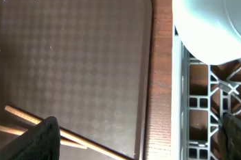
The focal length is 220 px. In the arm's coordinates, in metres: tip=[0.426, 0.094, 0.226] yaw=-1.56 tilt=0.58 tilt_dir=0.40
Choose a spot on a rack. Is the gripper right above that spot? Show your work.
Rack: pixel (183, 110)
Where the gripper would land: (169, 101)
Error right in the image: about 0.013 m
Error up in the image: about -0.011 m
Image right, in the arm's axes = (cos(yaw), sin(yaw)) = (cos(-1.56), sin(-1.56)) = (0.011, -1.000)
Image up, in the arm's axes = (-sin(yaw), cos(yaw)) = (1.000, 0.011)
Move = error right * image right + error up * image up = 0.013 * (0.011, -1.000) + (-0.011) * (1.000, 0.011) = (-0.011, -0.013) m
Target = tip + move = (0.426, 0.094) + (-0.011, -0.013) = (0.415, 0.081) m
Length of the move = sqrt((-0.011)^2 + (-0.013)^2) = 0.017 m
Lined up (within 0.02 m)? 0.017 < 0.02, so yes
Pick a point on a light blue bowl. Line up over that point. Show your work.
Light blue bowl: pixel (225, 6)
Where the gripper would land: (169, 101)
Error right in the image: about 0.054 m
Error up in the image: about 0.087 m
Image right, in the arm's axes = (cos(yaw), sin(yaw)) = (cos(-1.56), sin(-1.56)) = (0.011, -1.000)
Image up, in the arm's axes = (-sin(yaw), cos(yaw)) = (1.000, 0.011)
Move = error right * image right + error up * image up = 0.054 * (0.011, -1.000) + 0.087 * (1.000, 0.011) = (0.088, -0.053) m
Target = tip + move = (0.426, 0.094) + (0.088, -0.053) = (0.514, 0.041) m
Length of the move = sqrt(0.088^2 + (-0.053)^2) = 0.103 m
Lined up before moving (within 0.02 m)? 0.103 >= 0.02, so no
